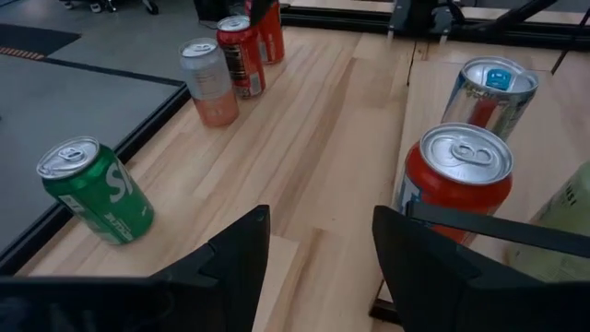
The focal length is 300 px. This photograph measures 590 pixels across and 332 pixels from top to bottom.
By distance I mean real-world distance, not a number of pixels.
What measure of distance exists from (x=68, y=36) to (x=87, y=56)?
59.5 cm

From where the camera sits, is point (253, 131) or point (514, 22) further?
point (514, 22)

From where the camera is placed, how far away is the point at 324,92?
53.1cm

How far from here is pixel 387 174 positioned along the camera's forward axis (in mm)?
395

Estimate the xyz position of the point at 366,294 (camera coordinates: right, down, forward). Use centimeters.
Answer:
(6.9, 12.5, 29.5)

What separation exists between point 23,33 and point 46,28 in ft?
0.68

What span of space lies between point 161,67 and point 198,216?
2315mm

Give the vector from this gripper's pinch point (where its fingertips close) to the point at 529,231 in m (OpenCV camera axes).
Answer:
(0.097, 0.010, 0.026)

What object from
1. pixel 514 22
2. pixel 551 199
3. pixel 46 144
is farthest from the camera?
pixel 46 144

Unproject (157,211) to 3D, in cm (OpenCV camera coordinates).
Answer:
(-17.9, 5.5, 38.1)

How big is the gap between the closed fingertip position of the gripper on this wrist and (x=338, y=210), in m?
0.26

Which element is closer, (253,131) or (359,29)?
(253,131)

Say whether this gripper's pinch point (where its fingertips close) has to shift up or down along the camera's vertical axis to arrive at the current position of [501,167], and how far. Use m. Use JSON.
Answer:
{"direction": "up", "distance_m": 0.020}

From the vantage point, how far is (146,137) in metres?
0.47

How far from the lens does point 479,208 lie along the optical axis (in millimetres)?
179

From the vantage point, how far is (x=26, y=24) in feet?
10.28

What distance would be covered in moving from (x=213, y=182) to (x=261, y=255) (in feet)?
1.10

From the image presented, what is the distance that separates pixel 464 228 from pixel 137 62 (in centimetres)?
280.4

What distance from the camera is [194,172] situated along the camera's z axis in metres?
0.42

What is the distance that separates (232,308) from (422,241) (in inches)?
1.94

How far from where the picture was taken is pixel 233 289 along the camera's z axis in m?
0.06

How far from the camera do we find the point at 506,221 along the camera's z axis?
0.14 metres

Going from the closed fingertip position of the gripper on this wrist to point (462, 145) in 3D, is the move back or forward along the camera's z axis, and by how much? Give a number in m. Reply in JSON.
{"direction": "forward", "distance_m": 0.083}

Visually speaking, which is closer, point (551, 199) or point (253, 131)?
point (551, 199)

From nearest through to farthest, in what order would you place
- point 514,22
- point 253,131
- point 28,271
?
point 28,271, point 253,131, point 514,22

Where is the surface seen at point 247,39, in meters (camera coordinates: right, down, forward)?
(-0.076, -0.200, 0.459)

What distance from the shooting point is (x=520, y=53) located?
0.57 m
